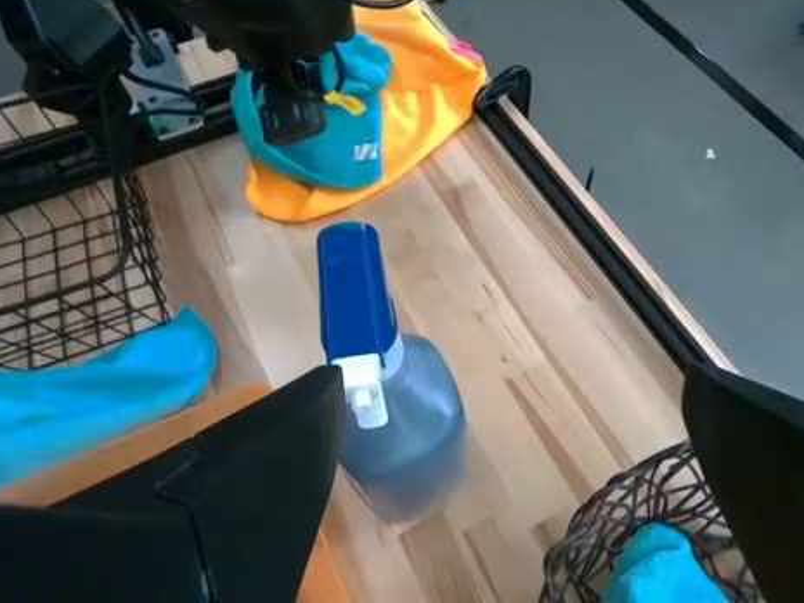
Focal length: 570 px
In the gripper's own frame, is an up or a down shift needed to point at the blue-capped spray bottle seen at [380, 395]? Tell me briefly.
It's down.
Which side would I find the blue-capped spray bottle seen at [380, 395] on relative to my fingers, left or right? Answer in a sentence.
Relative to the gripper, the blue-capped spray bottle seen at [380, 395] is on the left.
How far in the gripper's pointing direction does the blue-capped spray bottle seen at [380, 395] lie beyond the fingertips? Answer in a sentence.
The forward distance from the fingertips along the gripper's axis to the blue-capped spray bottle seen at [380, 395] is 3.3in.
